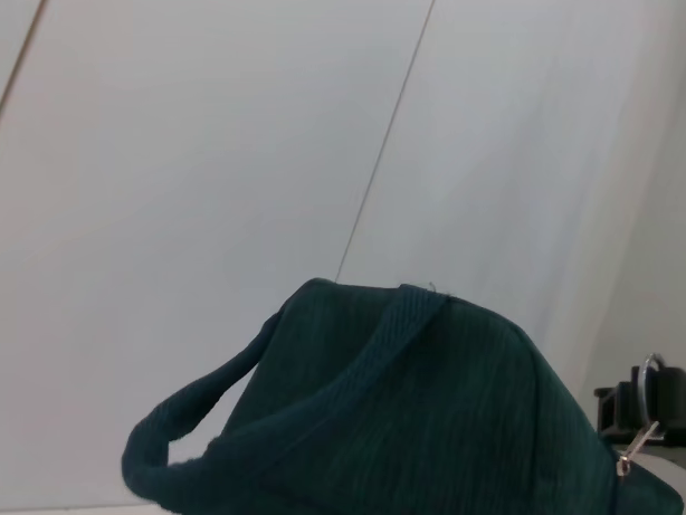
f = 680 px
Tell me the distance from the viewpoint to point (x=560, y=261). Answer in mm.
Point (x=560, y=261) sits about 1171 millimetres away.

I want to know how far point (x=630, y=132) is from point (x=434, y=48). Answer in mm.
That's roughly 739 millimetres.

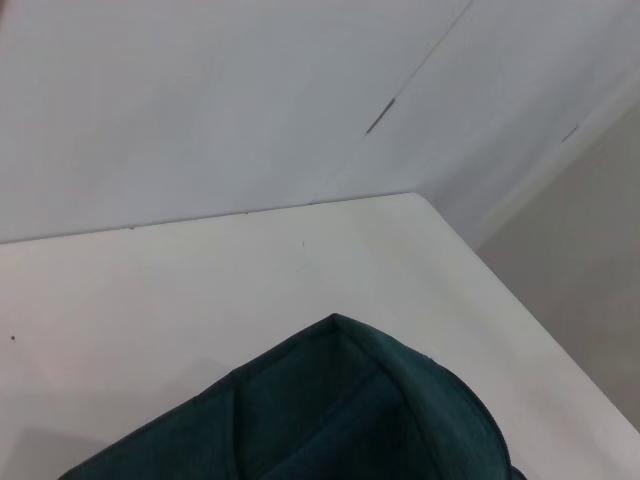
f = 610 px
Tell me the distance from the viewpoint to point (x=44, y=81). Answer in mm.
Point (x=44, y=81) sits about 313 millimetres away.

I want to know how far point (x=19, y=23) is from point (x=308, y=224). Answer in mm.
That's roughly 390 millimetres.

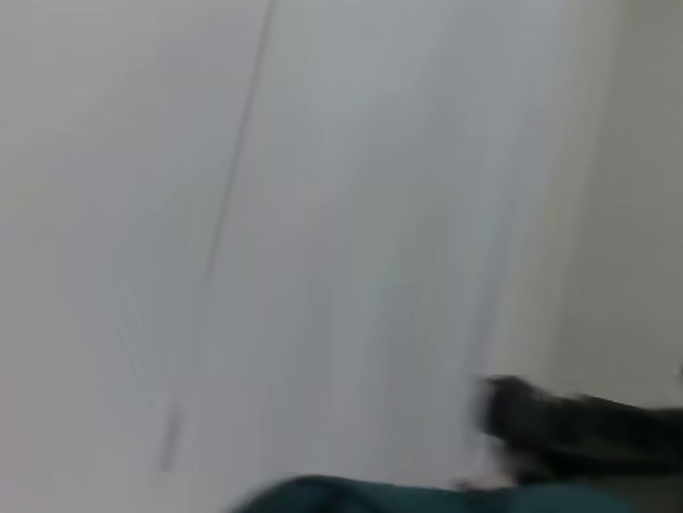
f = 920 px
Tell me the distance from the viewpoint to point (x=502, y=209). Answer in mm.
Point (x=502, y=209) sits about 1148 millimetres away.

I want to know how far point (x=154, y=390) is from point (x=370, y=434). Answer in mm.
That's roughly 360 millimetres.

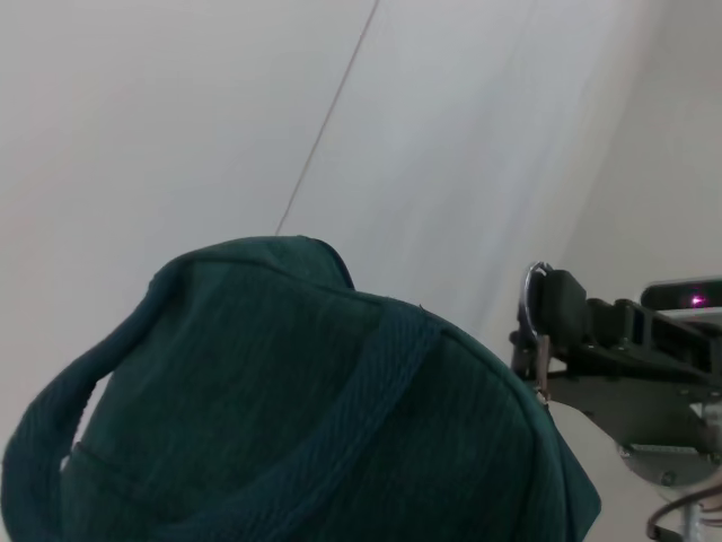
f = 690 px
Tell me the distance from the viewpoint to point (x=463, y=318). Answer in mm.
Point (x=463, y=318) sits about 1108 millimetres away.

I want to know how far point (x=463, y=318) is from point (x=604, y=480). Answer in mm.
That's roughly 526 millimetres.

